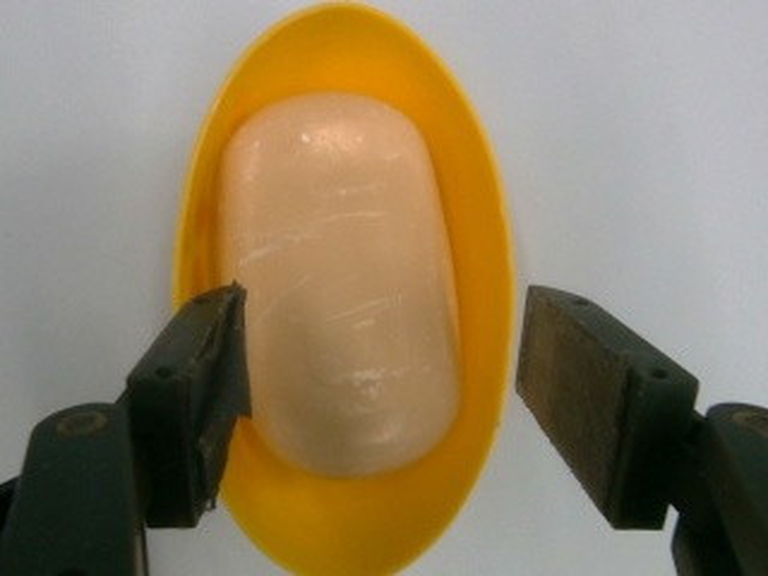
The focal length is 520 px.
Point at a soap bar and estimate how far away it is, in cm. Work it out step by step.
Position in the image: (344, 289)
Edge pixels: (303, 97), (378, 474)
Size in the image = √((378 − 303)² + (474 − 97)²) = 384 px
Actual size ≈ 9.3 cm
Distance = focal length × actual size ÷ size in the image = 520 × 9.3 ÷ 384 = 12.6 cm
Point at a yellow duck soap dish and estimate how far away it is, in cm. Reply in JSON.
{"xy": [493, 202], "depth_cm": 15.4}
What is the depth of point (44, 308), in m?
0.16
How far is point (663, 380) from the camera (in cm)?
6.9
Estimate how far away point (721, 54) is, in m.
0.20
